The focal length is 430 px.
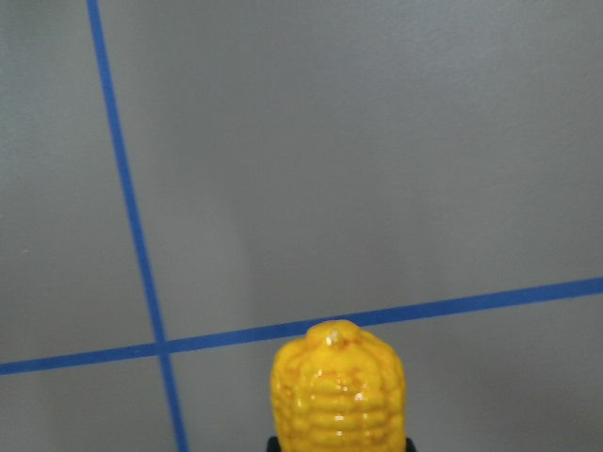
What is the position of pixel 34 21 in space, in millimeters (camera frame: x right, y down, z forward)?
(-225, -171, 363)

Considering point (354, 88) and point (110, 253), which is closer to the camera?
point (354, 88)

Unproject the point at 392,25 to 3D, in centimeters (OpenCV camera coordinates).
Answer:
(6.2, -13.6, 29.6)

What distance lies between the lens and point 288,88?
31.4cm

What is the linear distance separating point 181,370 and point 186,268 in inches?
3.15

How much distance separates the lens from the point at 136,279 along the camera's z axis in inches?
13.65

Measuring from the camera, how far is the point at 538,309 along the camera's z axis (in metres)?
0.278

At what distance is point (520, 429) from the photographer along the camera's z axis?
28.2 centimetres

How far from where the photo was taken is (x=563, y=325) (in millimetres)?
275

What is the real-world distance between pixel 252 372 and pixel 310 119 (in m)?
0.192

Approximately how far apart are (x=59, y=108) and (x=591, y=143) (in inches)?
15.49

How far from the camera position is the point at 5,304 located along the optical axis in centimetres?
37.8

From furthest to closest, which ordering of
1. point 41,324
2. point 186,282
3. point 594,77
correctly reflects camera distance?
point 41,324
point 186,282
point 594,77

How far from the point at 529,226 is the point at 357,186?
0.373 ft

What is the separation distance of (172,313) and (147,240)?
0.199 ft

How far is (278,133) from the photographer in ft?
1.038

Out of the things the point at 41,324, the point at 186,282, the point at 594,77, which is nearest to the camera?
the point at 594,77

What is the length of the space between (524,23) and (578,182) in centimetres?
10.7

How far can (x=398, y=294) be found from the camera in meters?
0.299

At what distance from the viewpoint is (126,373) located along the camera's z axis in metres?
0.351

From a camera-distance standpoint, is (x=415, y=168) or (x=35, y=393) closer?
(x=415, y=168)

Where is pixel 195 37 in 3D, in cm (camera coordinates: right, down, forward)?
(-8.1, -14.2, 32.9)

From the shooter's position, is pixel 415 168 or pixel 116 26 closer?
pixel 415 168
